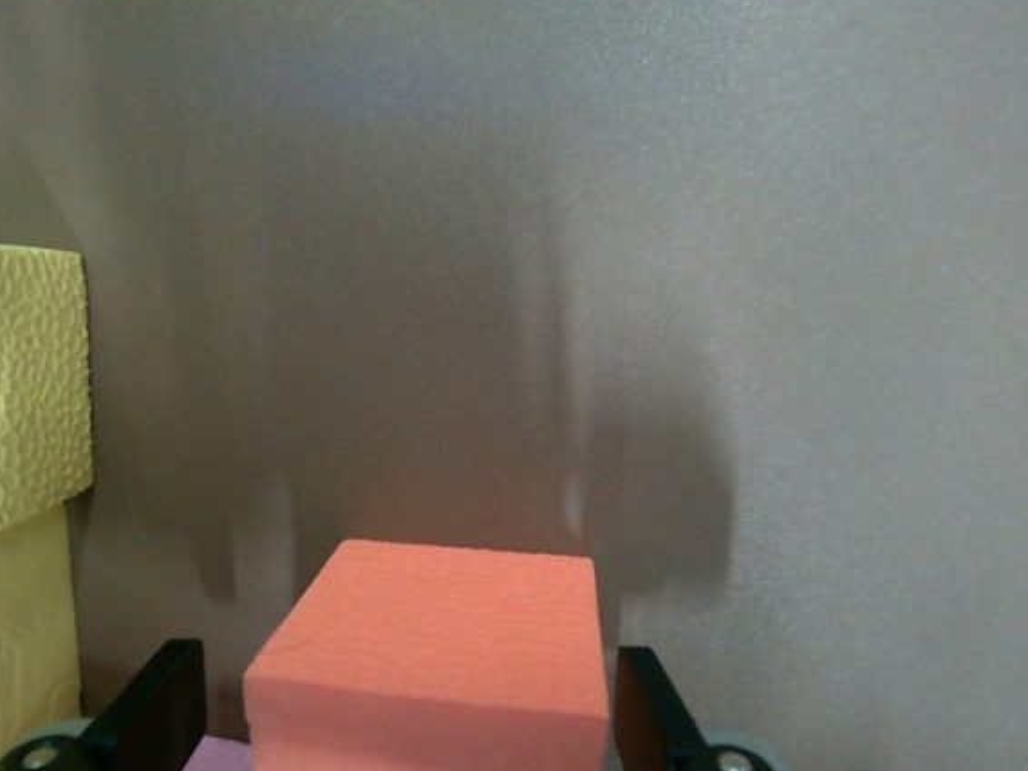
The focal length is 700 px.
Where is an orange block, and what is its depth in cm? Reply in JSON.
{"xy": [427, 690], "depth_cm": 11.0}
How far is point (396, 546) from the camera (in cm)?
16.4
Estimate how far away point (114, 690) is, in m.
0.186
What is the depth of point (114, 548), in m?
0.178
